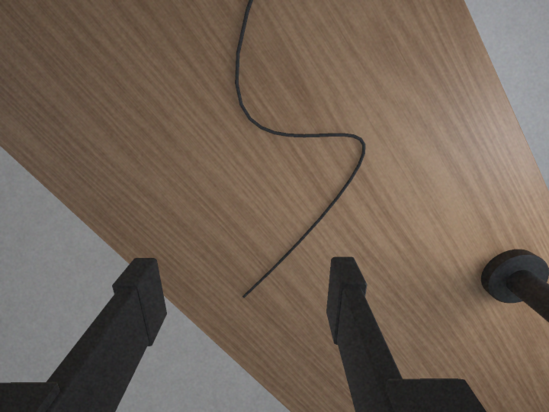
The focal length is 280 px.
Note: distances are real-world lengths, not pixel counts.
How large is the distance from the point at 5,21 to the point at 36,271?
137.8 cm

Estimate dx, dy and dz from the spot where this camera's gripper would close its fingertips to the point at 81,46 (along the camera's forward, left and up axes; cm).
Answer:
(23.5, 22.6, 22.6)

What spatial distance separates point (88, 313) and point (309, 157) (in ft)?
5.057

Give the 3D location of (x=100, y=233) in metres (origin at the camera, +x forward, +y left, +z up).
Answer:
(0.430, 0.271, -0.042)

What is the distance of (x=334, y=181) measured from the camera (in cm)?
39.6

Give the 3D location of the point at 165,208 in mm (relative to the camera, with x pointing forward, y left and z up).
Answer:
(414, 163, -4)

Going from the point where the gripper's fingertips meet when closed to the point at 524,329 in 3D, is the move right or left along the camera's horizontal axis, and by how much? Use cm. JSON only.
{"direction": "right", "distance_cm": 45.2}

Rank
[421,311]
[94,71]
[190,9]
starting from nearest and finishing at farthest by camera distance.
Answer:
1. [190,9]
2. [94,71]
3. [421,311]

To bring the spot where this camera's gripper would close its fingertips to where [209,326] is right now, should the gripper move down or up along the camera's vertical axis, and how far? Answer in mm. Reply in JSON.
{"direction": "down", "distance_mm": 185}

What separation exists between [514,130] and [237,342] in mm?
539

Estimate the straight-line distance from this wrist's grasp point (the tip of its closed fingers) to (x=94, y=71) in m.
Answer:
0.383

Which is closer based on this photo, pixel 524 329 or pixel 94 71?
pixel 94 71

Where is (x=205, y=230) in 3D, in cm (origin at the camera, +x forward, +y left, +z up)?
(42.6, 10.6, -3.7)

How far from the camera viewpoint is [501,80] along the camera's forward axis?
99.9 cm

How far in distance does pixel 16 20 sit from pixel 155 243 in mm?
323

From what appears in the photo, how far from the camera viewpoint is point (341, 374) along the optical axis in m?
0.531

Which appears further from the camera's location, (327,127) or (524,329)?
(524,329)

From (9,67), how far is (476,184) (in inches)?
25.24

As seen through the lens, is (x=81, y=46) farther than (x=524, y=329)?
No

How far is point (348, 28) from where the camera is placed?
33.0cm

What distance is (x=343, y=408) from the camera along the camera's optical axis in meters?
0.565

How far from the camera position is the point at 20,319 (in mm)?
1414

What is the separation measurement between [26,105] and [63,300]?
1.371 m

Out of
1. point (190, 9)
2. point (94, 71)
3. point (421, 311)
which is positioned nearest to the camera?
point (190, 9)

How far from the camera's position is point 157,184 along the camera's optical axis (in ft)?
1.314

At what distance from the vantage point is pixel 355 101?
0.358 meters

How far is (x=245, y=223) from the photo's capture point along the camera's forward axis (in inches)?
16.57
